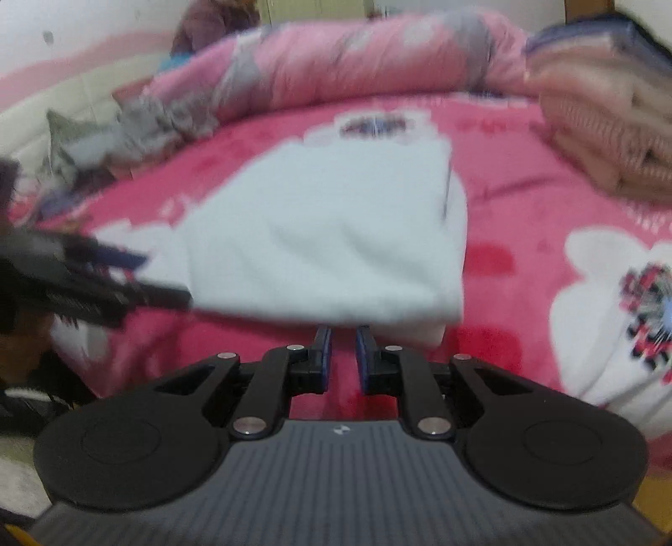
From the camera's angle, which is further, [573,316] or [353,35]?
[353,35]

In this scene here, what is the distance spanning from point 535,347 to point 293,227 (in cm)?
17.8

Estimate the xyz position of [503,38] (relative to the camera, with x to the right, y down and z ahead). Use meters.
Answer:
(0.466, -0.641, 0.641)

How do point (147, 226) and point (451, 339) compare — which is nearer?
point (451, 339)

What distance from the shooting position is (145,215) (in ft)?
1.241

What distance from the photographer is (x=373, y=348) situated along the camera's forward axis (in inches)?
4.10

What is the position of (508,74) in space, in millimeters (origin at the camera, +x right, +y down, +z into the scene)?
(476, -532, 684)

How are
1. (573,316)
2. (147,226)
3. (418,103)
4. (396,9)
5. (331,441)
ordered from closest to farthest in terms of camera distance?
(331,441) < (573,316) < (147,226) < (418,103) < (396,9)

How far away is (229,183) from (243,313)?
19.9 cm

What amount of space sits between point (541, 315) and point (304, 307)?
0.477 ft

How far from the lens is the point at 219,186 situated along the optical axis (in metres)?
0.419

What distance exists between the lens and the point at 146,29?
3.791ft

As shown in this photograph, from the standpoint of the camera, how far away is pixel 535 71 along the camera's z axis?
1.274ft

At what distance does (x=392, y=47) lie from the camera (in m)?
0.656

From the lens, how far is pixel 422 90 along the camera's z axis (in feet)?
2.436

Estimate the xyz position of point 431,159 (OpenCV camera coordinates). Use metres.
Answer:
(0.090, -0.102, 0.294)

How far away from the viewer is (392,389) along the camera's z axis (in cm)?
8.7

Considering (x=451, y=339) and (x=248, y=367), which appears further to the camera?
(x=451, y=339)

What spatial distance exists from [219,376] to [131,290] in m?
0.128

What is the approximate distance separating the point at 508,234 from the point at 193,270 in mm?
258

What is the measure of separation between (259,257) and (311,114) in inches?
23.42

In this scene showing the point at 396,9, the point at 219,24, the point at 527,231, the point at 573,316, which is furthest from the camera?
the point at 396,9

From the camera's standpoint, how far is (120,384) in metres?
0.177
